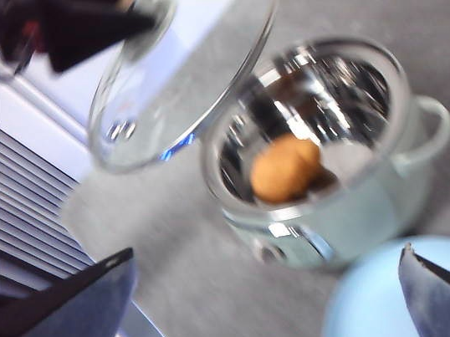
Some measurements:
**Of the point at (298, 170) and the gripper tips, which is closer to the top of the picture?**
the point at (298, 170)

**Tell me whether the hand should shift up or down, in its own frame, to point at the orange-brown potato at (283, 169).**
down

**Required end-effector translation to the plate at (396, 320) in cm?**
right 12.5, then down 18.5, then forward 18.2

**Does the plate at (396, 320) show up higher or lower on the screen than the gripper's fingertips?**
lower

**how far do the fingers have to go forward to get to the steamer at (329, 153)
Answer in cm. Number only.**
37.1

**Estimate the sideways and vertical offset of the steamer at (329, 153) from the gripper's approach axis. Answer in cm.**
right 8.2, then down 7.0

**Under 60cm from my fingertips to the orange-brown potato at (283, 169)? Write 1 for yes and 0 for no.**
1

